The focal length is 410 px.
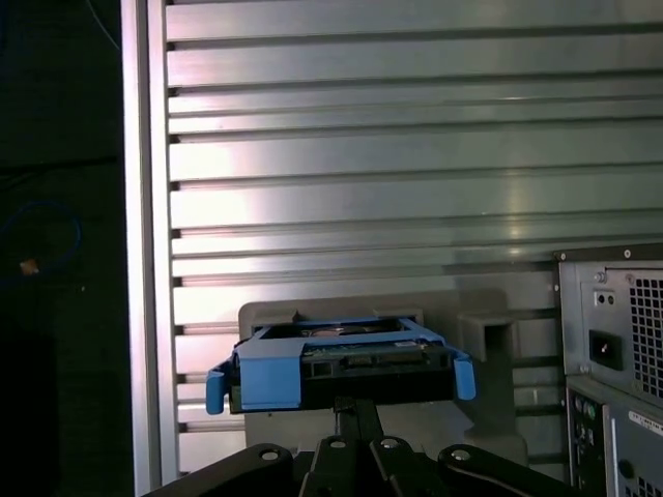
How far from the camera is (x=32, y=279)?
3.707 ft

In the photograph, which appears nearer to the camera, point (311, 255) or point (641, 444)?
point (641, 444)

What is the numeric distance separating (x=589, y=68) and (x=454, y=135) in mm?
130

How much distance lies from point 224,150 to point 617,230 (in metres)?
0.336

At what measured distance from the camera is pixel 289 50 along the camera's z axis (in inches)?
13.49

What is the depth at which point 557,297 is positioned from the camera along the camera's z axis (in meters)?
0.337

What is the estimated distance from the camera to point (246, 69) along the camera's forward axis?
34.2cm

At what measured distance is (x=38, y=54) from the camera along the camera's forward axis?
116.6 cm

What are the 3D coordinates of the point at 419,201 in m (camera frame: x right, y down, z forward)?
(0.072, -0.043, 0.340)

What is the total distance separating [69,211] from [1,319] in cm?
35.2

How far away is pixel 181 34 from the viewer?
34.3 cm

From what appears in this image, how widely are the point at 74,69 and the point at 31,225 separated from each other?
461 mm

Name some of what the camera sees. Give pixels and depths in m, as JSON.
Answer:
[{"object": "disk", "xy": [343, 373], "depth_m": 0.181}]

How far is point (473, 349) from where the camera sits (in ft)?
0.992

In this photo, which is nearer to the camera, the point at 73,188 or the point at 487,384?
the point at 487,384

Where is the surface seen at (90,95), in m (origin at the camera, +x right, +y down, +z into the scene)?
(-0.691, -0.452, 1.160)

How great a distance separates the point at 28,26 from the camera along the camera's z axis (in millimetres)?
1170

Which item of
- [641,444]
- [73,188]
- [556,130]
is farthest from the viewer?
[73,188]
